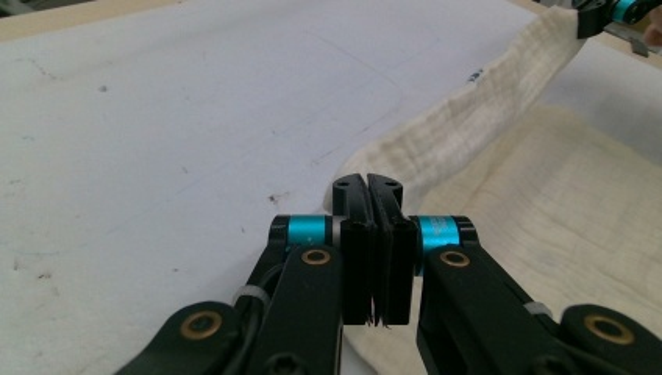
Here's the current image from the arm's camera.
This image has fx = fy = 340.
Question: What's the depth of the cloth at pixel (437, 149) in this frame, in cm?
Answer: 19.3cm.

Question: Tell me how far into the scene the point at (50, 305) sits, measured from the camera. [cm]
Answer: Somewhere near 15.0cm.

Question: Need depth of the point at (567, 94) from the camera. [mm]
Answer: The point at (567, 94) sits about 347mm away.

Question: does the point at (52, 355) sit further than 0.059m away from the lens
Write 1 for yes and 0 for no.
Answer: 1

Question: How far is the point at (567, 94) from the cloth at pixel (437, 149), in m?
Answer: Somewhere around 0.251m.

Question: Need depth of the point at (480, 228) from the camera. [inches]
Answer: I'd say 8.5in.

